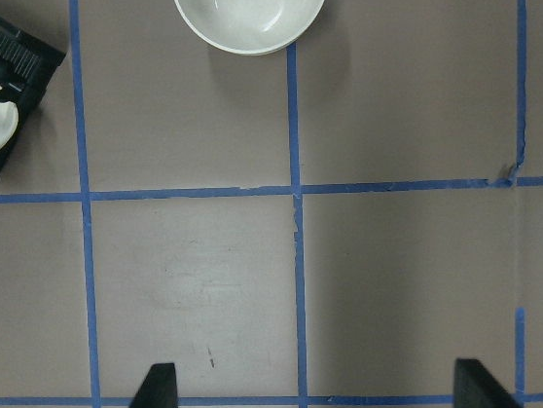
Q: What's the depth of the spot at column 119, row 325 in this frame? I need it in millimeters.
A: About 520 millimeters from the camera.
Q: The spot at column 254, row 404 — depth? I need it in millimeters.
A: It's roughly 515 millimeters from the lens.
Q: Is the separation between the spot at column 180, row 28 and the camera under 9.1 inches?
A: No
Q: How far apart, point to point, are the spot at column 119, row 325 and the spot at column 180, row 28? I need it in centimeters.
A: It comes to 34 centimeters.
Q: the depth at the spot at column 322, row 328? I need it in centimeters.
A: It's 51 centimeters away.
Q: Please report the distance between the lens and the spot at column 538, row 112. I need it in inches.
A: 19 inches or so.
